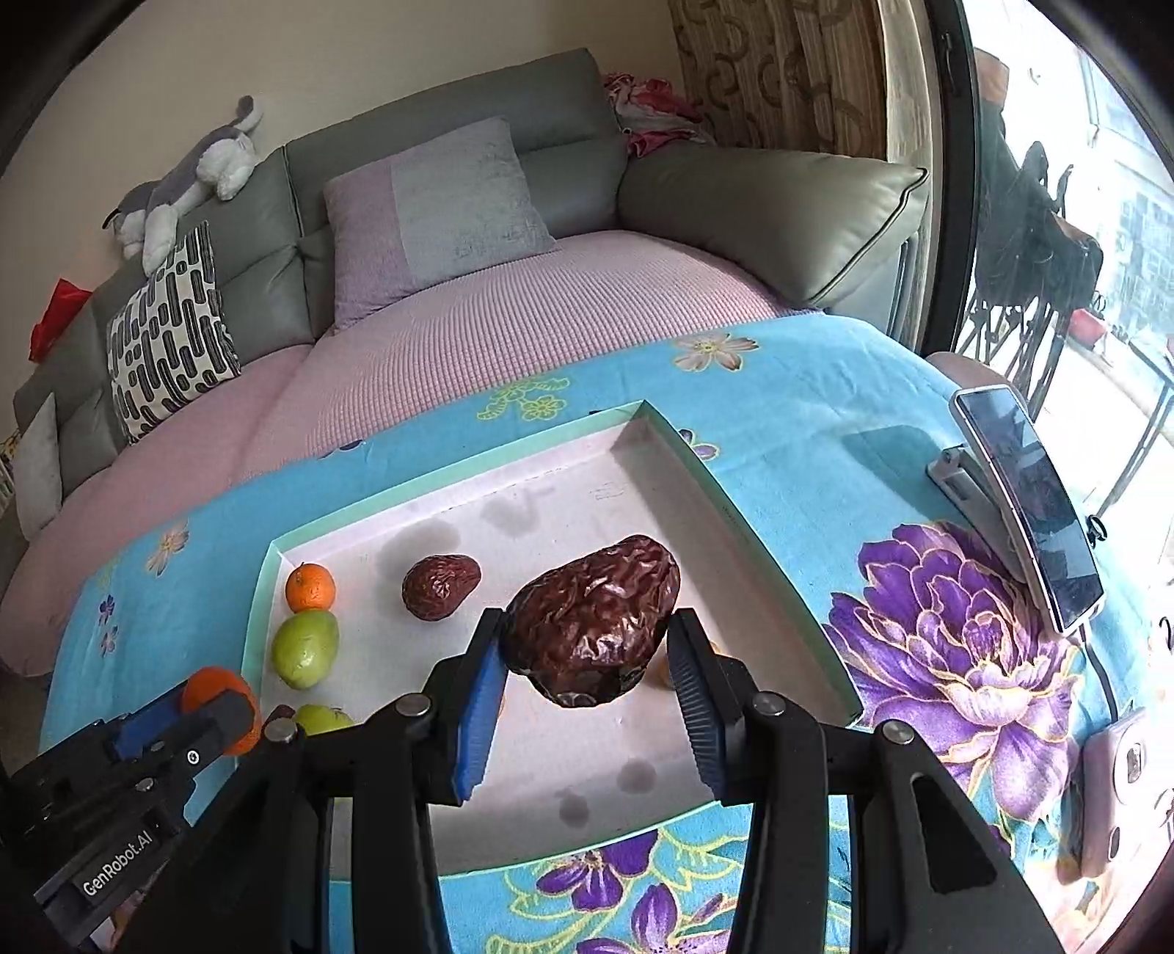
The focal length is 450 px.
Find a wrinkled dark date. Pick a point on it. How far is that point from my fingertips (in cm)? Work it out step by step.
Where the fingertips would meet: pixel (588, 628), depth ≈ 12.9 cm
Wrinkled dark date: pixel (585, 627), depth ≈ 9.9 cm
Ahead = object depth - fingertip depth = 9.9 - 12.9 = -3.0 cm
Right of the fingertips ≈ -0.1 cm
Down from the fingertips ≈ -0.9 cm
Straight-line distance = √(ahead² + right² + down²) = √((-3.0)² + (-0.1)² + (-0.9)²) = 3.1 cm
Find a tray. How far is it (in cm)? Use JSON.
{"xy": [572, 780], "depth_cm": 16.2}
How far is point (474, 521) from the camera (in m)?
0.28
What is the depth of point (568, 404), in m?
0.34
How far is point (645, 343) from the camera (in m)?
0.39
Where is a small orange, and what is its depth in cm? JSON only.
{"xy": [312, 584], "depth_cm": 23.1}
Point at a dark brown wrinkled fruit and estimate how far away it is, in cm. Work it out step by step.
Pixel: (438, 584)
Opposite edges: (416, 563), (460, 603)
Size in pixels = √((460 - 416)² + (603 - 563)²) = 59 px
True size ≈ 3.0 cm
Distance = focal length × true size / size in pixels = 450 × 3.0 / 59 = 22.9 cm
